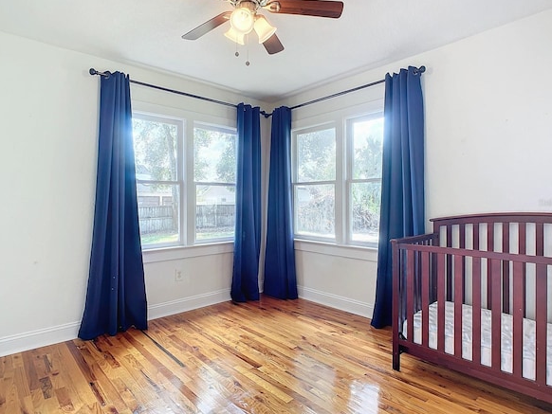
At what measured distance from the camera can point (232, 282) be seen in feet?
12.3

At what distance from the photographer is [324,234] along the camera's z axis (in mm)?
3726

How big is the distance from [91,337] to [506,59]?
3.93 meters

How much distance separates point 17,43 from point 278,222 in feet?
9.47

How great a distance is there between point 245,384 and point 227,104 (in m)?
2.89

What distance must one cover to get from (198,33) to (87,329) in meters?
2.48

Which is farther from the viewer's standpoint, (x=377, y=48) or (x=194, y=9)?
(x=377, y=48)

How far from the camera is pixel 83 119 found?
9.11 ft

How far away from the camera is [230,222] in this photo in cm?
392

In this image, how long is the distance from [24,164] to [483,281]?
3650mm

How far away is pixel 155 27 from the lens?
2.34 metres

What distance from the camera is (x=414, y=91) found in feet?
9.14

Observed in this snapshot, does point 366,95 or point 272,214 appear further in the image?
point 272,214

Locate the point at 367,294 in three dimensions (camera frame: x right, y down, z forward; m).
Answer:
(0.91, 0.87, 3.25)

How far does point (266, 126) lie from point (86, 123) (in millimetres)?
2080

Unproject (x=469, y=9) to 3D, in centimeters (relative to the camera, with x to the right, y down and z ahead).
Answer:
(129, -132, 216)

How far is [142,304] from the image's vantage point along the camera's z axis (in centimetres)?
297

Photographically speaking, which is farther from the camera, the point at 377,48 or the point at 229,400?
the point at 377,48

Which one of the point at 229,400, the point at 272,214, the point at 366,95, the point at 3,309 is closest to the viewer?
the point at 229,400

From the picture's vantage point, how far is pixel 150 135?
3239 millimetres

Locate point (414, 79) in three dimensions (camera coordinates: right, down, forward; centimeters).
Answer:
(119, -110, 279)

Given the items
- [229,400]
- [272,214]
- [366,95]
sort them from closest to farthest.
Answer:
1. [229,400]
2. [366,95]
3. [272,214]

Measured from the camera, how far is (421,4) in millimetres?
2077
